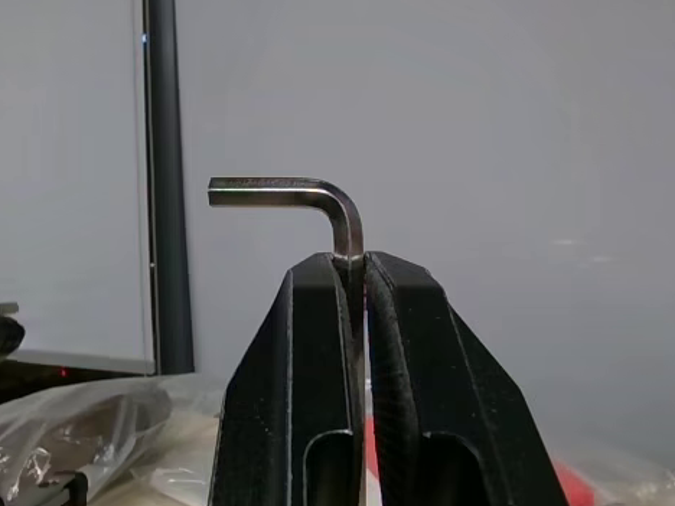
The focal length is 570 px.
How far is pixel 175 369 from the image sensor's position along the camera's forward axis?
901 millimetres

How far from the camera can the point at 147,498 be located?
0.462m

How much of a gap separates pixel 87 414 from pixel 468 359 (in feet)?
1.472

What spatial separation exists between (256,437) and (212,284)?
31.70 inches

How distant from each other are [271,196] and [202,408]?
538 millimetres

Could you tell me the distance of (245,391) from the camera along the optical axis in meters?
0.065

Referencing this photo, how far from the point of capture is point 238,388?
0.213ft

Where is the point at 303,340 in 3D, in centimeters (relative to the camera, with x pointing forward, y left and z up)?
(6.8, 0.4, -1.1)

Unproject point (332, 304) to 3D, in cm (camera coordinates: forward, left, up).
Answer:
(7.5, 0.1, -0.7)

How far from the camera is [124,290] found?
0.860 m

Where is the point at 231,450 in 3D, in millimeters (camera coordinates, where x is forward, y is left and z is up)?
(59, 11, -21)

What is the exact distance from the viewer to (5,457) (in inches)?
16.67

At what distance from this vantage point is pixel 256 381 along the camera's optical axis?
66mm

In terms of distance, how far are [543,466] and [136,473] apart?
1.534 feet

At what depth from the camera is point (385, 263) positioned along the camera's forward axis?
0.289 ft

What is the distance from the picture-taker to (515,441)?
2.44 inches

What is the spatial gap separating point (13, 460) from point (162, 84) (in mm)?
571

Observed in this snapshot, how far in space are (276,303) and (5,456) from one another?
457mm

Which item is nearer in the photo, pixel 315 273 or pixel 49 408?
pixel 315 273
